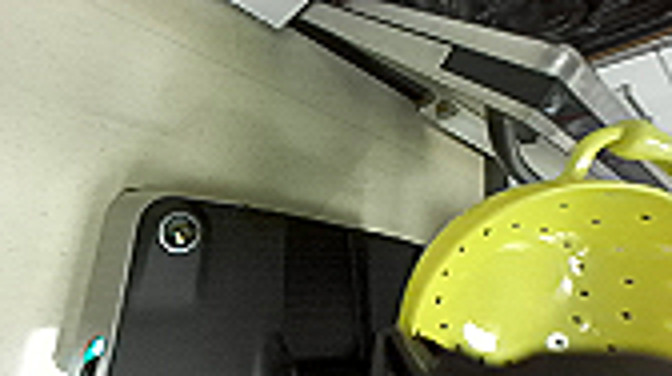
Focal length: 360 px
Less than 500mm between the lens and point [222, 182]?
no
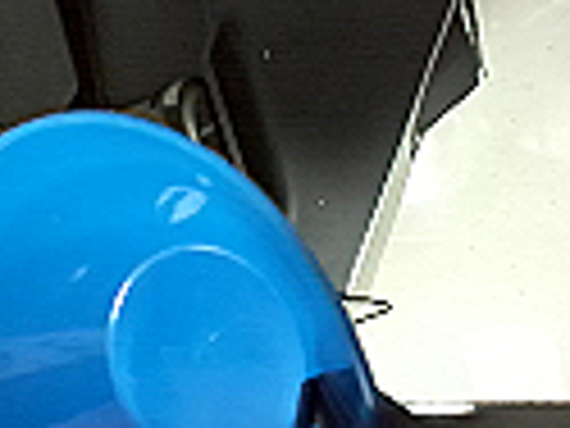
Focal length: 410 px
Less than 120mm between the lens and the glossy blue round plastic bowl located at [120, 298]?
no
